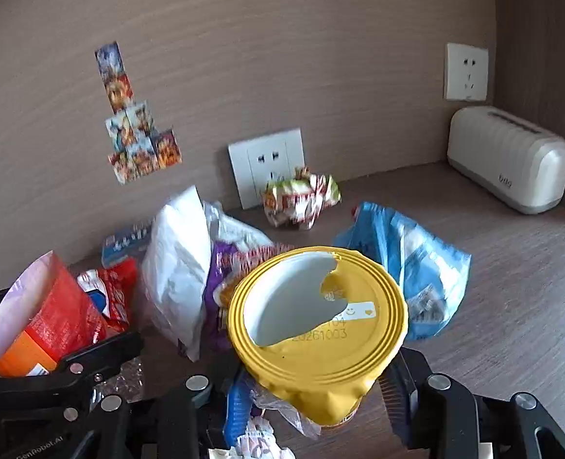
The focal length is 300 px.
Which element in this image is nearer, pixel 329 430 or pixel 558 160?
pixel 329 430

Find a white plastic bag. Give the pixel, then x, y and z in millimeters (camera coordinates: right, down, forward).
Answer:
(178,266), at (-69, 23, 188)

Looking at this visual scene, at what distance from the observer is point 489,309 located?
0.188 meters

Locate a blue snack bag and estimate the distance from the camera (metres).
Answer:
[411, 270], 0.149 metres

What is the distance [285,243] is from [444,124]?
0.290 m

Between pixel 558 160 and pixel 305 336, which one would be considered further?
pixel 558 160

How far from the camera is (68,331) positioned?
0.114 m

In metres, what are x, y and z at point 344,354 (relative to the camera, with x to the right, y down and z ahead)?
(0.017, 0.034, 0.076)

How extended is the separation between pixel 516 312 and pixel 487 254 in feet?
0.234

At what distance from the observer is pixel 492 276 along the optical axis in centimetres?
21.3

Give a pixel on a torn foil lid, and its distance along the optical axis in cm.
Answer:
[319,309], 9.4 cm

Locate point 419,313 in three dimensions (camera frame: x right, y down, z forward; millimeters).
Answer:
(76, 46, 150)

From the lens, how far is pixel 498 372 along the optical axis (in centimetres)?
14.5

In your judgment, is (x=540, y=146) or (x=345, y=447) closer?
(x=345, y=447)

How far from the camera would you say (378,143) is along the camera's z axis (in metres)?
0.367

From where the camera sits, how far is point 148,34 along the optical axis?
0.237 metres

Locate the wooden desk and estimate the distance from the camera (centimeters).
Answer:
(537, 314), 16.8 centimeters

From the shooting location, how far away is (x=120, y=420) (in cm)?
5.7

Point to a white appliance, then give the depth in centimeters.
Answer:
(508, 159), 26.8 centimeters

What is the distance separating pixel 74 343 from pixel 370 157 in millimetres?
374

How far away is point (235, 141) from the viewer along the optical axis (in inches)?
12.96

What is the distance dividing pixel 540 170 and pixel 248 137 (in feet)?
1.098
